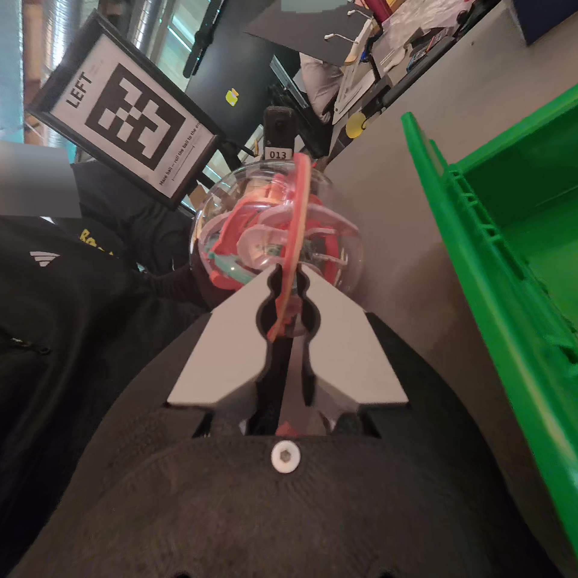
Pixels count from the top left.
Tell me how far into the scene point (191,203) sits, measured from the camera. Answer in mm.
Approximately 1527 millimetres.
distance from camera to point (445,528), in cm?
That's 4.1 centimetres.
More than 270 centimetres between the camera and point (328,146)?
no
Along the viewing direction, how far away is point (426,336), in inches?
Somewhere near 6.4 inches.
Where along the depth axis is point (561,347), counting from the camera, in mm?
That's 58 millimetres.
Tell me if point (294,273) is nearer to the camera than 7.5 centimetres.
no
